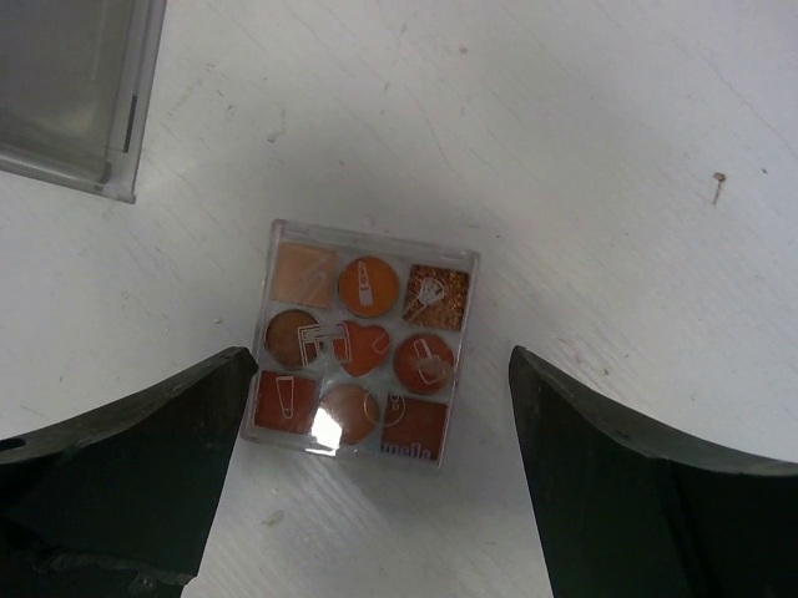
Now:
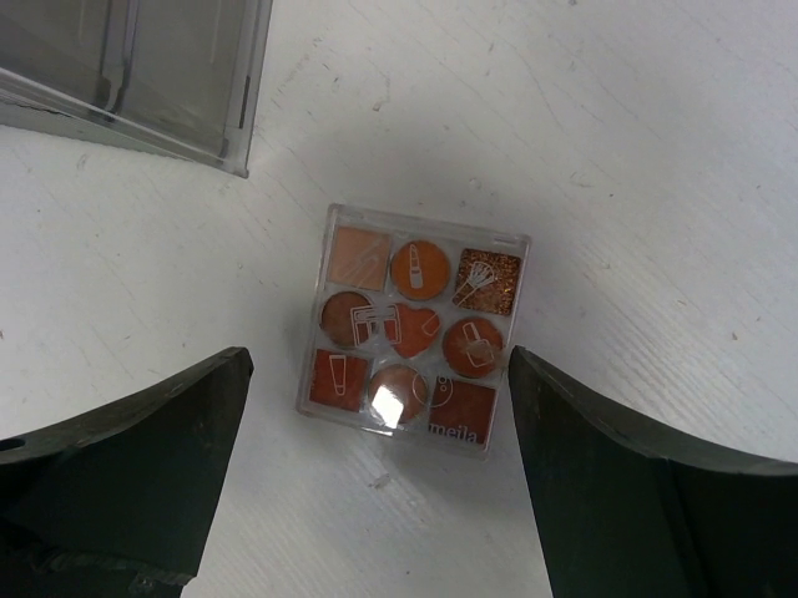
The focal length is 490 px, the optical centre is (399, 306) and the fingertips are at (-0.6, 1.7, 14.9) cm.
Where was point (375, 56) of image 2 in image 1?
[271, 87]
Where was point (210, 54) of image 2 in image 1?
[91, 69]
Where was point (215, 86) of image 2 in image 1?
[94, 107]
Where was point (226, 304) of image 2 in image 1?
[110, 336]
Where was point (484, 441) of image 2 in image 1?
[437, 458]
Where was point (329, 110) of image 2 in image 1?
[223, 138]
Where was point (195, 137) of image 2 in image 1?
[71, 160]
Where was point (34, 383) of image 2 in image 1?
out of view
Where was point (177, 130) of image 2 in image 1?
[50, 153]
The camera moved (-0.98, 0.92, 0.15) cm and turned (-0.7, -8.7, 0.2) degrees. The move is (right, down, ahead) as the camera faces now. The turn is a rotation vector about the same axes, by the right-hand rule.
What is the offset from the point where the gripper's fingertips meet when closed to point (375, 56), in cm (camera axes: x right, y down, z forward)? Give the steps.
Match in image 1: (271, 87)
Lens distortion: small
Corrected for the turn = (271, 87) rotated by (0.7, 8.7, -0.2) degrees = (347, 86)
Parallax in y = 86 - 56 = 30 px
Pixels from centre = 86 - 306 = -220 px
Depth = (focal length * move down - pixels from centre * move ahead) / parallax = (490 * 0.92 - (-220) * 0.15) / 30 = (450.8 - (-33)) / 30 = 483.8 / 30 = 16.1 cm
Right of the camera = (x - centre x) * depth / focal length = (375 - 399) * 16.1 / 490 = -0.8 cm
Down from the camera = (y - centre y) * depth / focal length = (56 - 306) * 16.1 / 490 = -8.2 cm
Offset = (right, down, depth) - fingertips = (-0.8, -8.2, 16.1) - (-0.6, 1.7, 14.9) = (-0.2, -9.9, 1.2) cm
Is that point where the fingertips would close? no
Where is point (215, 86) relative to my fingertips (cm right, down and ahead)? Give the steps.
Match in image 1: (94, 107)
Lens distortion: small
Corrected for the turn = (94, 107) rotated by (0.7, 8.7, -0.2) degrees = (187, 116)
Parallax in y = 116 - 86 = 30 px
Pixels from centre = 116 - 306 = -190 px
Depth = (focal length * move down - pixels from centre * move ahead) / parallax = (490 * 0.92 - (-190) * 0.15) / 30 = (450.8 - (-28.5)) / 30 = 479.3 / 30 = 16.0 cm
Right of the camera = (x - centre x) * depth / focal length = (215 - 399) * 16.0 / 490 = -6.0 cm
Down from the camera = (y - centre y) * depth / focal length = (86 - 306) * 16.0 / 490 = -7.2 cm
Offset = (right, down, depth) - fingertips = (-6.0, -7.2, 16.0) - (-0.6, 1.7, 14.9) = (-5.4, -8.9, 1.1) cm
Is that point where the fingertips would close? no
